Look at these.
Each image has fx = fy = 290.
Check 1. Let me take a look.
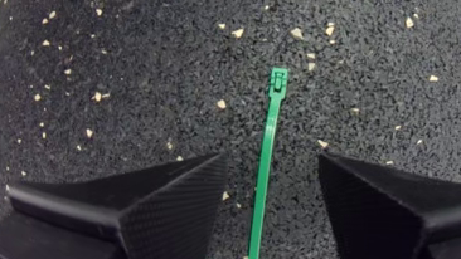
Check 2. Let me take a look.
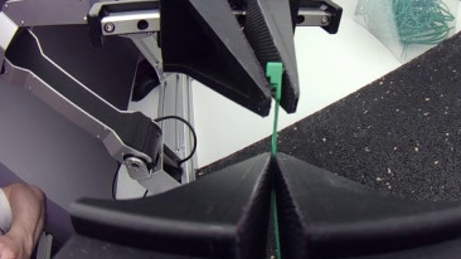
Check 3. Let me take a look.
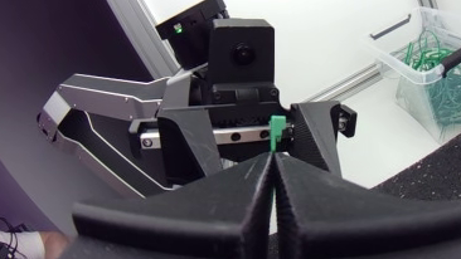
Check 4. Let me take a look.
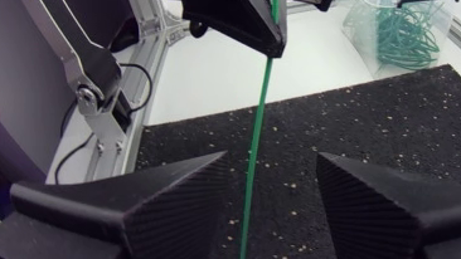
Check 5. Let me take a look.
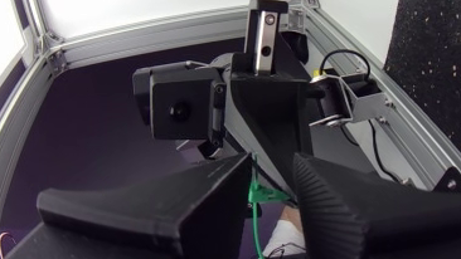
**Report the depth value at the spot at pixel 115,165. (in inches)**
~58.7 in

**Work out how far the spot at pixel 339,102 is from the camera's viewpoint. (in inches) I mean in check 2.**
~17.9 in

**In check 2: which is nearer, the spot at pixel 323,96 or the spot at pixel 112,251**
The spot at pixel 112,251

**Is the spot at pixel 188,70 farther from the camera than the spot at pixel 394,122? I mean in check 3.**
No

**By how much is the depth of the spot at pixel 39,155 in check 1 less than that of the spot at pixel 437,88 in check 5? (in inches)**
6.3 in

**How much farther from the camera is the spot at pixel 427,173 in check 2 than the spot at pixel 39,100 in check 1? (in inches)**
5.5 in

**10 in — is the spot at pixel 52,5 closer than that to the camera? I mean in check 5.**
No

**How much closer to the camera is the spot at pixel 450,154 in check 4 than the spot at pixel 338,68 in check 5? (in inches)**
11.0 in

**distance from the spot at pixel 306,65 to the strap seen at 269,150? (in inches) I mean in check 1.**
~1.9 in

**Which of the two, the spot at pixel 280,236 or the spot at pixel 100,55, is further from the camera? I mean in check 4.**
The spot at pixel 100,55

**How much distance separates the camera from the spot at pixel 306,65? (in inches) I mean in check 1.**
~5.6 in

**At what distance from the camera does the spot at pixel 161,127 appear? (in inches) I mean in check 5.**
~8.2 in

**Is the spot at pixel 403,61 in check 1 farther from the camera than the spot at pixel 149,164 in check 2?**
No

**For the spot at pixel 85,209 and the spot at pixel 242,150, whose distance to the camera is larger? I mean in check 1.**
The spot at pixel 242,150

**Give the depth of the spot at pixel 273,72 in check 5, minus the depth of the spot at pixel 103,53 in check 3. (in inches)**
-57.8 in

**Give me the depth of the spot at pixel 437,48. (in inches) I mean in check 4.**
~15.6 in

